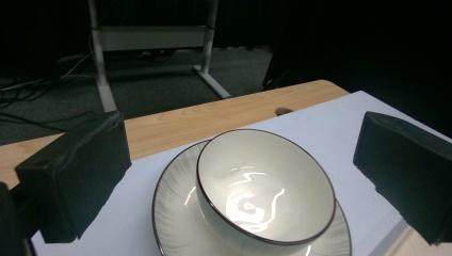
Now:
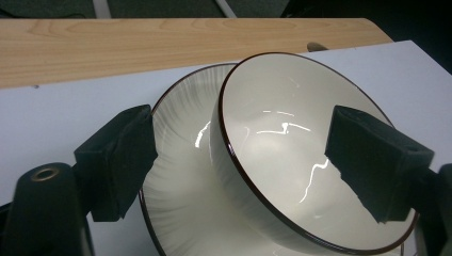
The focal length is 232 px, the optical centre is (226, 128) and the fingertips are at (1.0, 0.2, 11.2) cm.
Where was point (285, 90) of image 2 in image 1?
[248, 152]
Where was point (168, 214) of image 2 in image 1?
[176, 250]
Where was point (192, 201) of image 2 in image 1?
[193, 240]
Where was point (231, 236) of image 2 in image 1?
out of view
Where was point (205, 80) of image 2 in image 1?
[192, 154]
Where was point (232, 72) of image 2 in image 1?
[205, 146]
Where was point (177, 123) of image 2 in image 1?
[176, 186]
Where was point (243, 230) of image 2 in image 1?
out of view
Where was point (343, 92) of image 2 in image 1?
[286, 147]
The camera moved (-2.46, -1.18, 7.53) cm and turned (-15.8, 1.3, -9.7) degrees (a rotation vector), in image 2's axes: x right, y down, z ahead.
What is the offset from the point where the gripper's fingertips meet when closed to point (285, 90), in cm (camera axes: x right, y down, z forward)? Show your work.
In image 1: (248, 152)
Lens distortion: small
Corrected for the turn = (248, 152) rotated by (15.8, -1.3, 9.7) degrees = (244, 91)
Parallax in x = 244 - 285 = -41 px
Pixels from centre = 244 - 226 = 18 px
Depth = (focal length · move right - pixels from centre · move ahead) / parallax = (232 · (-2.46) - 18 · 7.53) / (-41) = (-570.72 - 135.54) / (-41) = -706.26 / (-41) = 17.2 cm
Right of the camera = (x - centre x) · depth / focal length = (285 - 226) · 17.2 / 232 = 4.4 cm
Down from the camera = (y - centre y) · depth / focal length = (90 - 128) · 17.2 / 232 = -2.8 cm
Offset = (right, down, depth) - fingertips = (4.4, -2.8, 17.2) - (1.0, 0.2, 11.2) = (3.4, -3.0, 6.0) cm
Between the fingers? no
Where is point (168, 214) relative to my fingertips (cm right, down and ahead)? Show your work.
In image 1: (176, 250)
Lens distortion: small
Corrected for the turn = (176, 250) rotated by (15.8, -1.3, 9.7) degrees = (162, 168)
Parallax in y = 168 - 214 = -46 px
Pixels from centre = 168 - 128 = 40 px
Depth = (focal length · move down - pixels from centre · move ahead) / parallax = (232 · (-1.18) - 40 · 7.53) / (-46) = (-273.76 - 301.2) / (-46) = -574.96 / (-46) = 12.5 cm
Right of the camera = (x - centre x) · depth / focal length = (168 - 226) · 12.5 / 232 = -3.1 cm
Down from the camera = (y - centre y) · depth / focal length = (214 - 128) · 12.5 / 232 = 4.6 cm
Offset = (right, down, depth) - fingertips = (-3.1, 4.6, 12.5) - (1.0, 0.2, 11.2) = (-4.1, 4.4, 1.3) cm
Between the fingers? no
